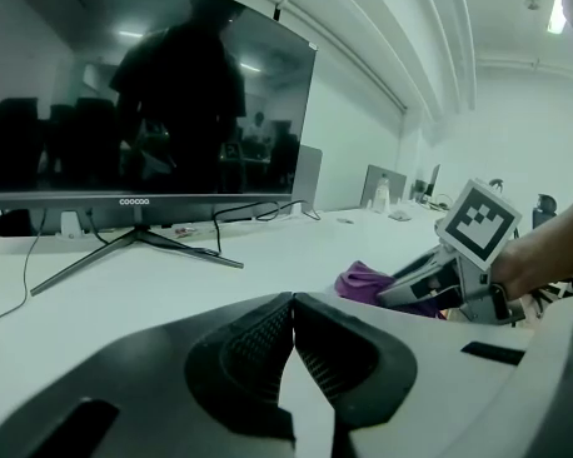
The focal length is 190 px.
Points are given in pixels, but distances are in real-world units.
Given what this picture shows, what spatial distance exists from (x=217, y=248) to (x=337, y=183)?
1.05 m

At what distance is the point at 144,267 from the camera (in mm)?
271

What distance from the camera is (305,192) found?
65.0 centimetres

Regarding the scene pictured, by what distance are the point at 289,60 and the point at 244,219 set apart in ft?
1.37

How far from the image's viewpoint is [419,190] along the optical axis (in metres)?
1.76

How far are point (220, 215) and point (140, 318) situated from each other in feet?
1.09

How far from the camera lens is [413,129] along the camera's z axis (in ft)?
5.31

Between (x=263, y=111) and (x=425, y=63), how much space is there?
1.97 metres

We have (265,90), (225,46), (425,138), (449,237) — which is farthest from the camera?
(425,138)

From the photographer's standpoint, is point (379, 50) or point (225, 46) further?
point (379, 50)

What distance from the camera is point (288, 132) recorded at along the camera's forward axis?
351 millimetres

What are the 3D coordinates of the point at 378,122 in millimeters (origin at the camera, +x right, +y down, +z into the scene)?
(793, -899, 1349)

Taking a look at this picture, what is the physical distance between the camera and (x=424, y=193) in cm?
175.3

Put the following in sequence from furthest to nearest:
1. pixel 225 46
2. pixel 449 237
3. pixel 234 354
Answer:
pixel 225 46, pixel 449 237, pixel 234 354

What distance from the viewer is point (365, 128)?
125.9cm

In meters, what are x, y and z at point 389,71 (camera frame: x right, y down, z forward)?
(0.815, -1.202, 1.049)

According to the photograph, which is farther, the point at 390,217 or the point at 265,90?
the point at 390,217

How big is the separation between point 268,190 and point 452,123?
3.19m

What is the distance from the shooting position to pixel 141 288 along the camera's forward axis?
0.23 metres

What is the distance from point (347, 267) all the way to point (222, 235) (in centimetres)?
28.9

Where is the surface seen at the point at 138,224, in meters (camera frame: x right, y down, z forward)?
(-0.286, -0.001, 0.314)

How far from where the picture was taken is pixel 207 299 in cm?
24.4

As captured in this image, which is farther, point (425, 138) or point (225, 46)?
point (425, 138)
